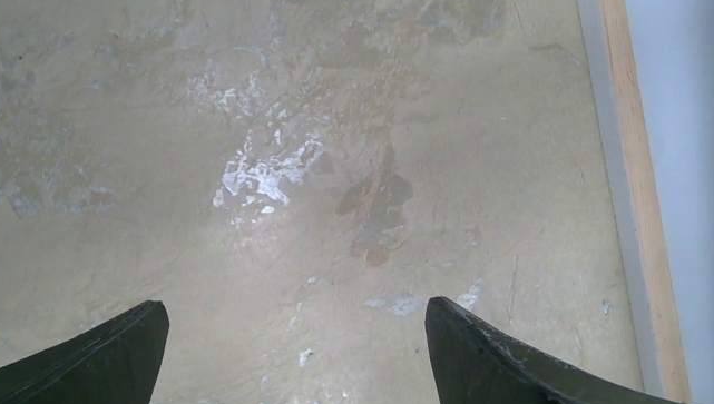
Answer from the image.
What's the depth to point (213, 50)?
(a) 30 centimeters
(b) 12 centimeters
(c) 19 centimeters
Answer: a
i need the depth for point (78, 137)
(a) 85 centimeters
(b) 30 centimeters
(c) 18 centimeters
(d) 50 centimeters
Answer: b
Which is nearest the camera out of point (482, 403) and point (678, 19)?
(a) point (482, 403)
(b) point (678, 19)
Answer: a
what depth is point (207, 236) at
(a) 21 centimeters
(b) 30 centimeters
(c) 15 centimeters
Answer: b
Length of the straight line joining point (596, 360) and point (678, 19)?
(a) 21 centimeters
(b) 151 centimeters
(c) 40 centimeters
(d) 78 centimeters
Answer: a
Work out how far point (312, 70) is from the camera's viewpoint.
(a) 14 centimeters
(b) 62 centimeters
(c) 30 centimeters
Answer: c
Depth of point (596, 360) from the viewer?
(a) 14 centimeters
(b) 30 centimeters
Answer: b
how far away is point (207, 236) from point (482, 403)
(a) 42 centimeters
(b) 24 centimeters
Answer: b
